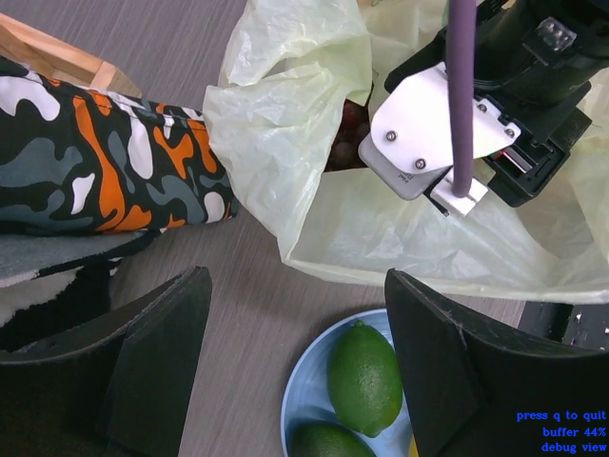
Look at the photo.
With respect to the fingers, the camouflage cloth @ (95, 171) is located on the left.
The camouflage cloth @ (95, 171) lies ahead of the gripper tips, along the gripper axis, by 7 centimetres.
